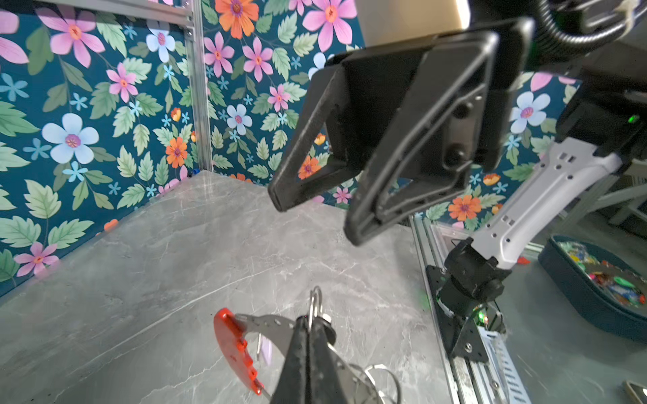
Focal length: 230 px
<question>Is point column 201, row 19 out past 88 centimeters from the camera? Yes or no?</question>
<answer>No.</answer>
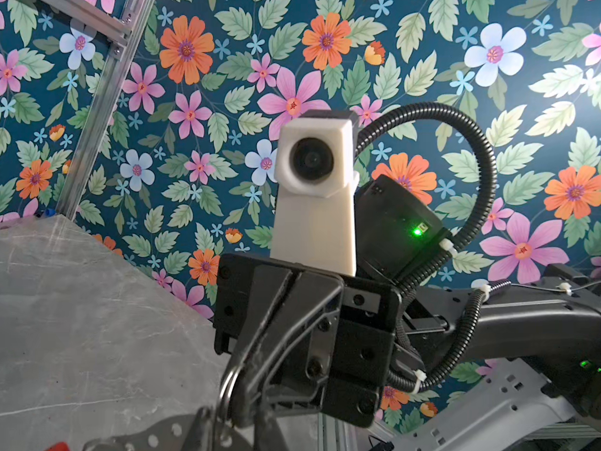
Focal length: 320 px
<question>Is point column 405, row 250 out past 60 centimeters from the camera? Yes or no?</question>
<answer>No.</answer>
